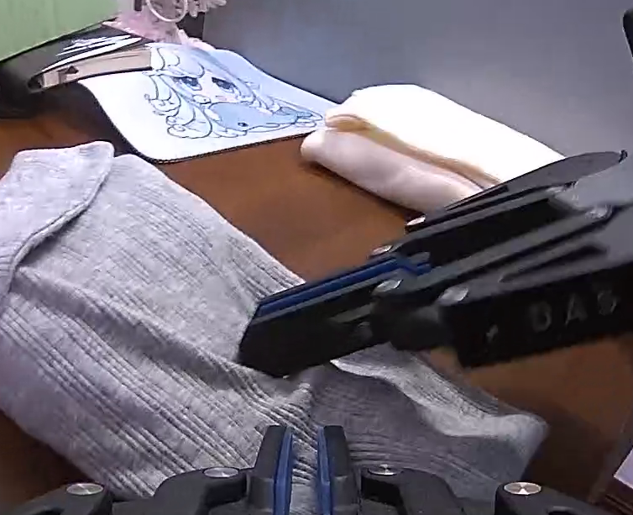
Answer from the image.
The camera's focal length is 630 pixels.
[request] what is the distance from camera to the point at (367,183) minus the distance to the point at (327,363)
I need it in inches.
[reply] 8.2 inches
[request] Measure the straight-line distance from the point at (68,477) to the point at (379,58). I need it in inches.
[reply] 17.1 inches
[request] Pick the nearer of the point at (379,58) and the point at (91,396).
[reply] the point at (91,396)
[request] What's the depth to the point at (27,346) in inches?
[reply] 6.2 inches
